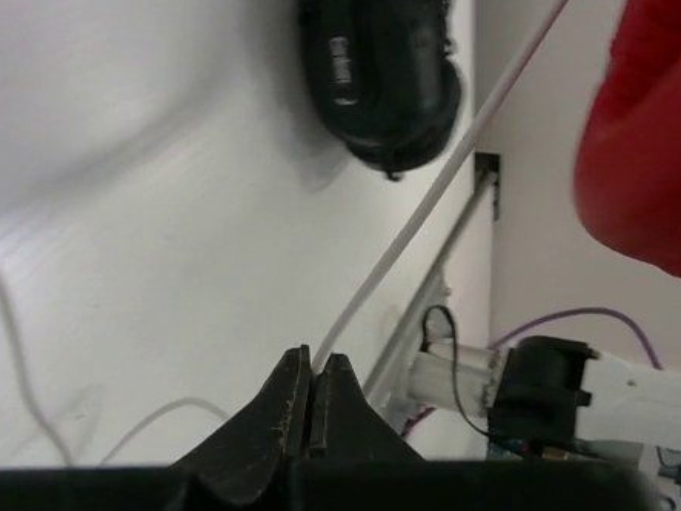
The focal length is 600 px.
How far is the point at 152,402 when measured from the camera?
0.265m

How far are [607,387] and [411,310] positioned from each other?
0.186 m

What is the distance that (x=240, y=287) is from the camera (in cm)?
31.6

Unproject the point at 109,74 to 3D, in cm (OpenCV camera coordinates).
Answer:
(-8.3, -6.5, 22.0)

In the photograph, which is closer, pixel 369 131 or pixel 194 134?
pixel 194 134

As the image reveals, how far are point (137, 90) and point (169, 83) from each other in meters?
0.018

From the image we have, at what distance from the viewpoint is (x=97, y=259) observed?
22.7 cm

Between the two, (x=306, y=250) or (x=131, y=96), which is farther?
(x=306, y=250)

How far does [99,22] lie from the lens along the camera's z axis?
8.40 inches

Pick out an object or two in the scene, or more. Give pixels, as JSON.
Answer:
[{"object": "thin white cable", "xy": [438, 196]}]

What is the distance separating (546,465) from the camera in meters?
0.034

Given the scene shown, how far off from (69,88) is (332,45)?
13.2cm

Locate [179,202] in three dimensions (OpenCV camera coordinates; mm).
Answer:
(-70, -23, 264)

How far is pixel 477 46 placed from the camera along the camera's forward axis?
0.747m

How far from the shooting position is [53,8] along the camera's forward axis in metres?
0.197

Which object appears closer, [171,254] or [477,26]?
[171,254]

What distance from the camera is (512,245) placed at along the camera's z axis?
2.815 feet

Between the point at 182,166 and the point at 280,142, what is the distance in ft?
0.265
